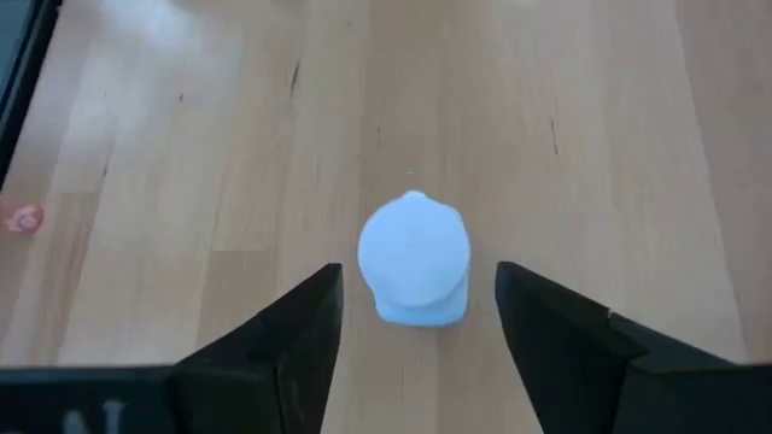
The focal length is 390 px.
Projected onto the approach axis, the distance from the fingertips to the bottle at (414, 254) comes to 2.4 cm.
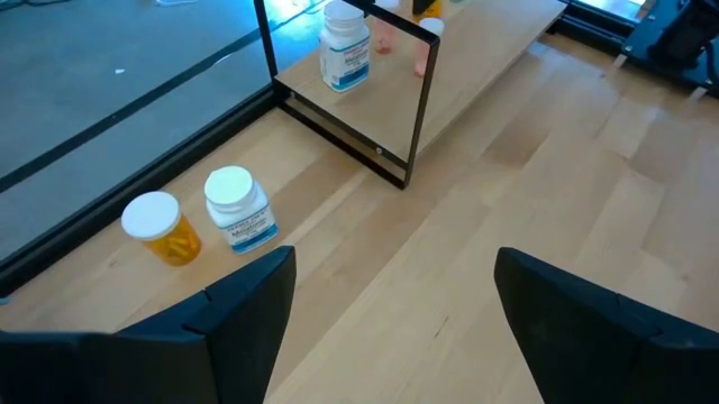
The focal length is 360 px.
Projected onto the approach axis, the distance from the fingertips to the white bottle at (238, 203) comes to 17.9 cm.
